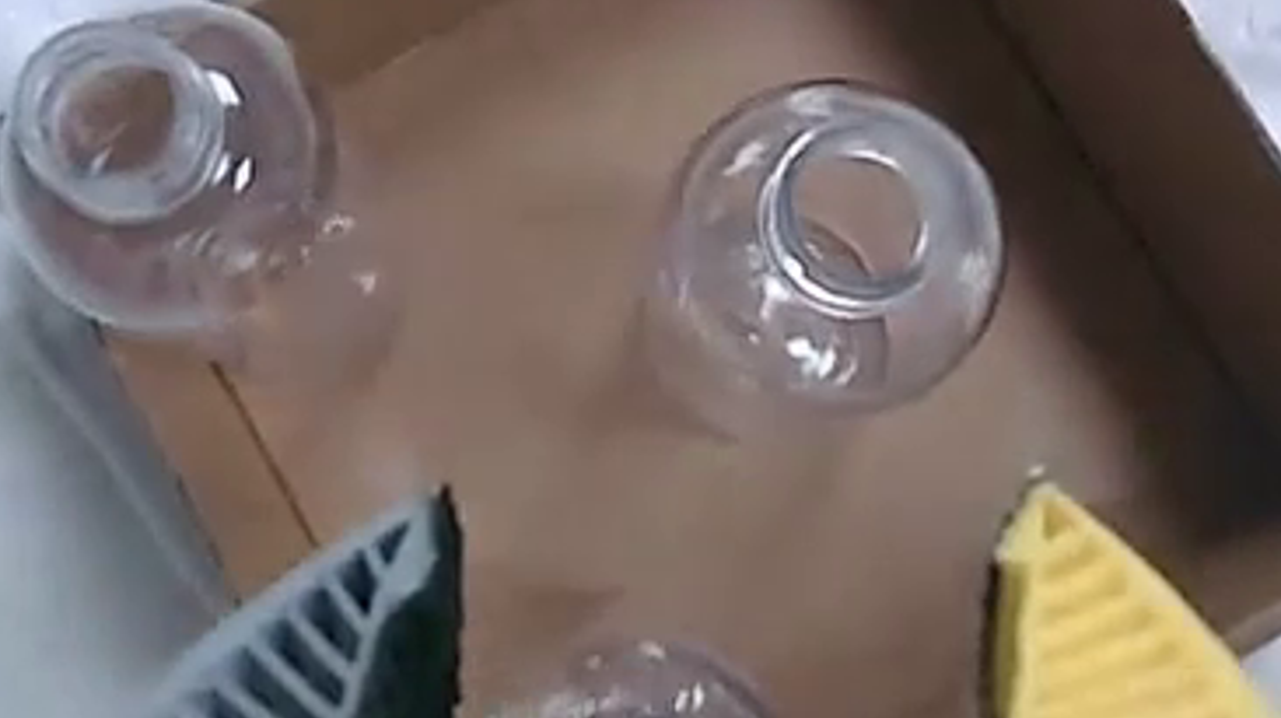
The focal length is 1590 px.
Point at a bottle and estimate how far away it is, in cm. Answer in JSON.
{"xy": [827, 278], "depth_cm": 16.1}
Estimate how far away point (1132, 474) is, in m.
0.263
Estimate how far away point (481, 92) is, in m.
0.269
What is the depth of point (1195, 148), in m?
0.230
